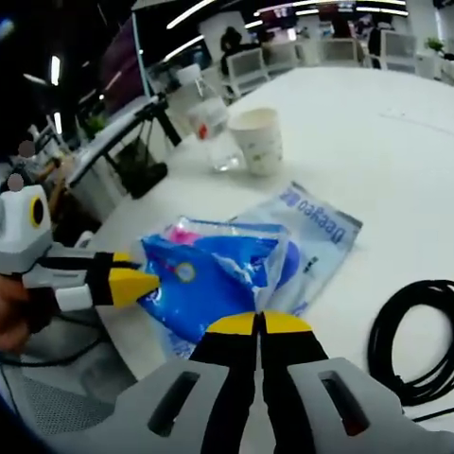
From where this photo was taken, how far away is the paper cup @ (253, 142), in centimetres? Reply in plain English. The estimated depth of the paper cup @ (253, 142) from the camera is 22.9 centimetres.
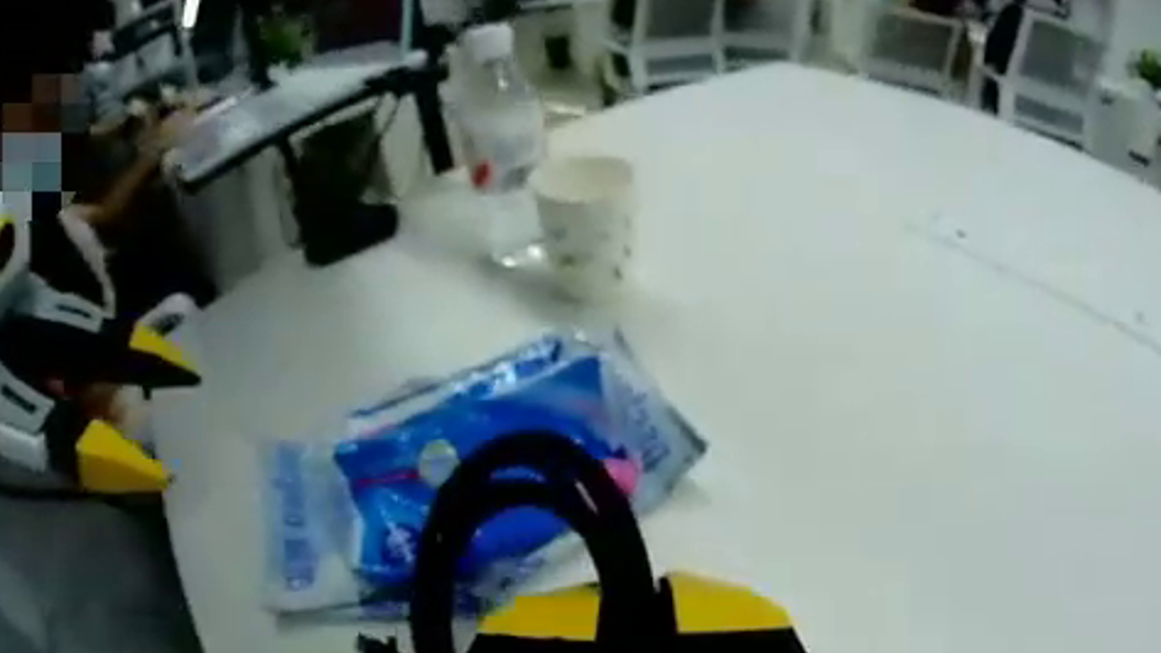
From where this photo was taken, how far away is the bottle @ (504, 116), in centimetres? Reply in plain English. The estimated depth of the bottle @ (504, 116) from the camera is 31.0 centimetres.
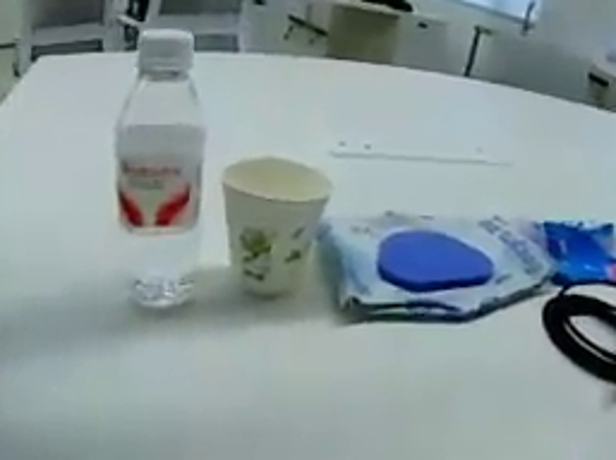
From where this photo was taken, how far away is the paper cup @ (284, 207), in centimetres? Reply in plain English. The estimated depth of the paper cup @ (284, 207) from the camera is 30.9 centimetres.
